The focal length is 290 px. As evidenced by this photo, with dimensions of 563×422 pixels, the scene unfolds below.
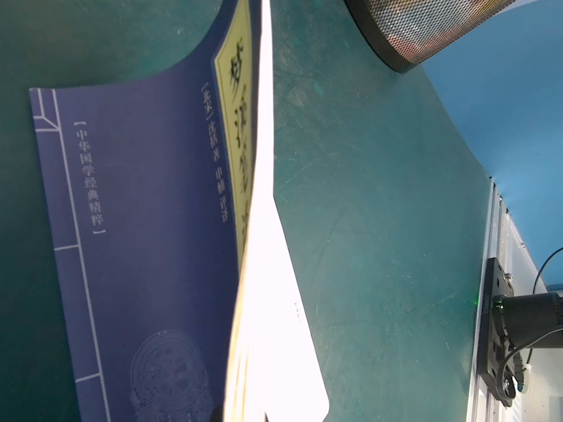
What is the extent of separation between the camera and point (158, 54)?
6.41 inches

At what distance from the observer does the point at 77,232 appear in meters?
0.107

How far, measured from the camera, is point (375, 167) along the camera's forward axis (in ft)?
0.981

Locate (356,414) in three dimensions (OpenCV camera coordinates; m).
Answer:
(0.050, 0.129, 0.194)

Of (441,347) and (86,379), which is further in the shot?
(441,347)

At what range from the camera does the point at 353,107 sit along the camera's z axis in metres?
0.300

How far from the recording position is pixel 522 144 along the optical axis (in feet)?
1.671

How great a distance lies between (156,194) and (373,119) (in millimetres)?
260

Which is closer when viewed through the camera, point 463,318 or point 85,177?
point 85,177

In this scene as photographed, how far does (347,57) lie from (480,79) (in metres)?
0.263

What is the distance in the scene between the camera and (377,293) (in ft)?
0.805

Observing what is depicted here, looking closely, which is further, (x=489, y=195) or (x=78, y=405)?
(x=489, y=195)

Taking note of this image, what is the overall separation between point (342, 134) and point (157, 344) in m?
0.225

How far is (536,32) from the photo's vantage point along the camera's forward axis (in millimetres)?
422

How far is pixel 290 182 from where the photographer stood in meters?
0.211

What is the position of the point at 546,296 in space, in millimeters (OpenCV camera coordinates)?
(315, 98, 384)

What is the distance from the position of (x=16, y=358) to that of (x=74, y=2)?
0.506 ft

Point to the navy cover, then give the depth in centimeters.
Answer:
[148, 234], 11.9 centimeters
